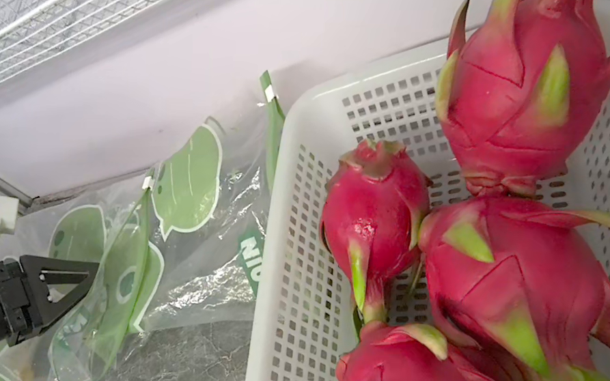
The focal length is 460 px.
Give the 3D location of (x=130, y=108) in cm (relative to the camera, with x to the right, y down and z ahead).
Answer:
(-23.4, -10.0, 60.9)

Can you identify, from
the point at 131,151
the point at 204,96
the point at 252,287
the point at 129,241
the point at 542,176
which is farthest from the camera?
the point at 131,151

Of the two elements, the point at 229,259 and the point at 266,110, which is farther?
the point at 266,110

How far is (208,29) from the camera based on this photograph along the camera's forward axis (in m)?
0.502

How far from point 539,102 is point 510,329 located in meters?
0.126

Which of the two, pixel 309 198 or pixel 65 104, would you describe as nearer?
pixel 309 198

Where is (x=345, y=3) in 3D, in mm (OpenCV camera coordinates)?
(35, -160, 464)

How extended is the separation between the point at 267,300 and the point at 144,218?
0.614ft

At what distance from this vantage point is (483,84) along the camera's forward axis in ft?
1.044

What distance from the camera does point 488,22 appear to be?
12.35 inches

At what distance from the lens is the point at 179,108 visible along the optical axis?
59.8cm

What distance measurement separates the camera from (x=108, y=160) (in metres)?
0.710

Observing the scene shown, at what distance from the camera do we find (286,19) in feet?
1.590

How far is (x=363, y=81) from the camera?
0.427 meters

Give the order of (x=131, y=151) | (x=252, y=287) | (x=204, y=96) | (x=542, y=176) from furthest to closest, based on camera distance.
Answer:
(x=131, y=151) → (x=204, y=96) → (x=252, y=287) → (x=542, y=176)

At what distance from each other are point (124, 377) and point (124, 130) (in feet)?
1.057

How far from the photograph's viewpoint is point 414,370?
0.893ft

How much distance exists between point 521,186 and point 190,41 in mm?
363

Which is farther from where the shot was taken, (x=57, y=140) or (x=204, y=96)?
(x=57, y=140)

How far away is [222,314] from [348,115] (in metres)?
0.213

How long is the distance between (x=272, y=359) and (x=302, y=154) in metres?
0.182

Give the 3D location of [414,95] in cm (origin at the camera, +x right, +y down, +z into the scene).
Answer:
(9.2, -7.4, 42.4)

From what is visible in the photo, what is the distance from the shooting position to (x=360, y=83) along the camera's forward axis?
1.401 ft
